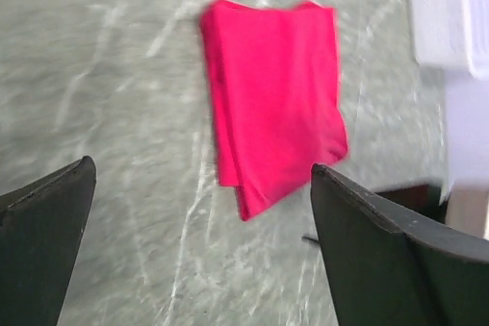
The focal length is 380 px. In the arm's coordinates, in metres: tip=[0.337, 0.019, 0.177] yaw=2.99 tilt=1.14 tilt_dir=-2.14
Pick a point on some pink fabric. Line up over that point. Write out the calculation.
Pink fabric: at (271, 58)
Where the gripper would land: (57, 164)
Offset right in the picture ≈ 0.209 m
Offset up in the picture ≈ 0.114 m
Picture right, in the arm's axes = (cos(yaw), sin(yaw)) = (cos(2.99), sin(2.99)) = (-0.989, 0.151)
Picture up, in the arm's axes = (-sin(yaw), cos(yaw)) = (-0.151, -0.989)
Move = offset right × picture right + offset up × picture up = 0.209 × (-0.989, 0.151) + 0.114 × (-0.151, -0.989) = (-0.224, -0.081) m
Target = tip + move = (0.337, 0.019) + (-0.224, -0.081) = (0.113, -0.062) m
Distance to move = √((-0.224)² + (-0.081)²) = 0.238 m
Lined up before the move (within 0.02 m)? 0.238 ≥ 0.02, so no
